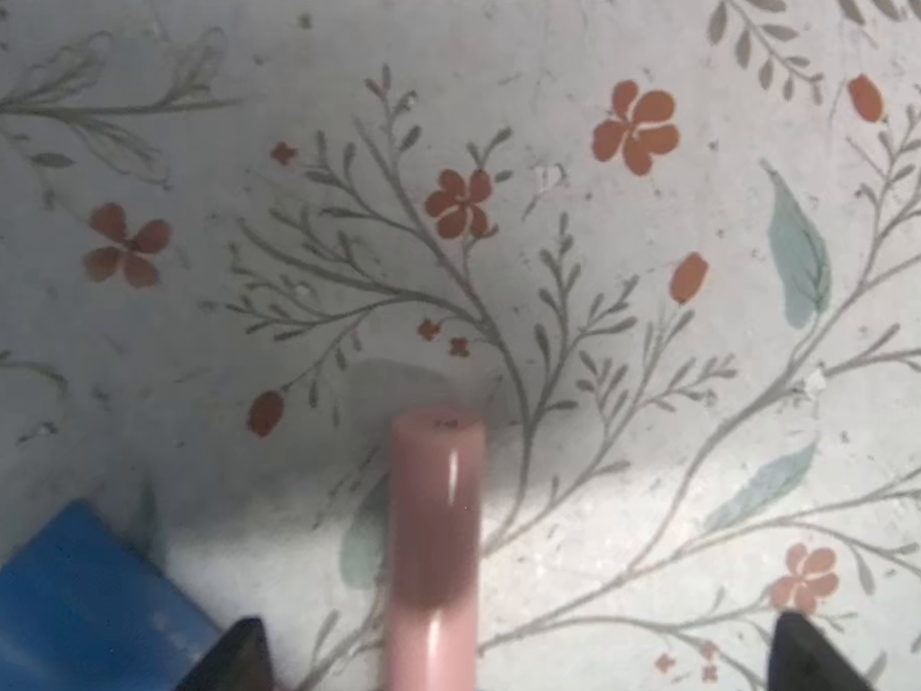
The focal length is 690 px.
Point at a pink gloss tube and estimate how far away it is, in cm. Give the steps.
Pixel: (435, 436)
Opposite edges: (386, 639), (477, 643)
Apparent size = sqrt((477 - 386)^2 + (643 - 639)^2) = 91 px
True size: about 1.7 cm
Distance = focal length * true size / apparent size = 690 * 1.7 / 91 = 12.9 cm
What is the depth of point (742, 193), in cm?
13.4
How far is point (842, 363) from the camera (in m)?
0.14
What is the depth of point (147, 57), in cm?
11.5
